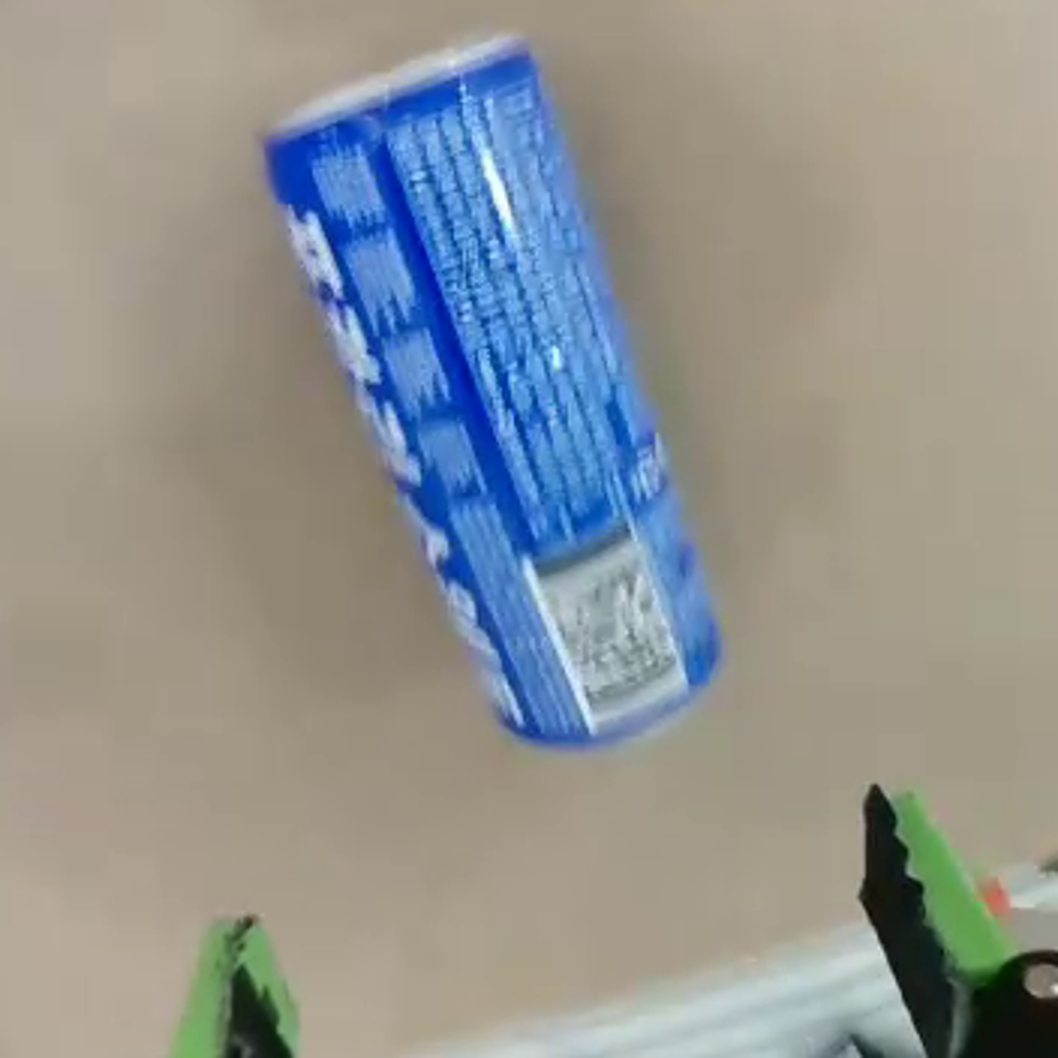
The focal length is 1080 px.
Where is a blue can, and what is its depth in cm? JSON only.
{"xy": [425, 181], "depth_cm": 15.4}
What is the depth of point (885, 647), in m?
0.29
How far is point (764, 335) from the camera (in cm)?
24.7
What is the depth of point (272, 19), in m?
0.19
